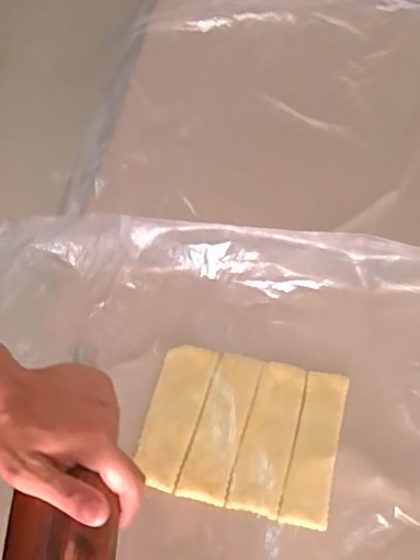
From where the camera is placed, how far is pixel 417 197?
2.636 ft

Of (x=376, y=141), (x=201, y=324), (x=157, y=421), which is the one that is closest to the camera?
(x=157, y=421)

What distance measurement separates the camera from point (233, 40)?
3.137 feet

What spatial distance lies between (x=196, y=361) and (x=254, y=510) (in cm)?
16.8

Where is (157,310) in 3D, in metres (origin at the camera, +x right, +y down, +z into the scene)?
(-0.061, 0.037, 0.695)

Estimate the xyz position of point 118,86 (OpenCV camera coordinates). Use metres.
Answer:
(-0.141, -0.293, 0.971)

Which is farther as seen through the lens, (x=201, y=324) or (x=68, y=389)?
(x=201, y=324)

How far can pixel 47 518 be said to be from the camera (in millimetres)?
396

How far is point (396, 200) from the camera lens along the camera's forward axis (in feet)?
2.645

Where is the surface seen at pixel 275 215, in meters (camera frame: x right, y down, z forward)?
(0.084, -0.080, 0.802)

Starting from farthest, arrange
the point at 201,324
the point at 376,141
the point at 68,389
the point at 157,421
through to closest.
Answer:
1. the point at 376,141
2. the point at 201,324
3. the point at 157,421
4. the point at 68,389

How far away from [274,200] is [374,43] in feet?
1.084

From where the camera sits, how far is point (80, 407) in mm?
429

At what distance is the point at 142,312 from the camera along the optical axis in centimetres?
69.4

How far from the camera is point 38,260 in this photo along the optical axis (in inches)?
25.85

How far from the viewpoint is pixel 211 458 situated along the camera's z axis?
610 millimetres

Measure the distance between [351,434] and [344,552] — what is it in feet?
0.403

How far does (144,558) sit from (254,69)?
688 millimetres

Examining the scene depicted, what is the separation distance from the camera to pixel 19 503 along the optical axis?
1.316 ft

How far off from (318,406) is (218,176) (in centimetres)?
33.4

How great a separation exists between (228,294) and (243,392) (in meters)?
0.116

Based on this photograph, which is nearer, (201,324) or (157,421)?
(157,421)
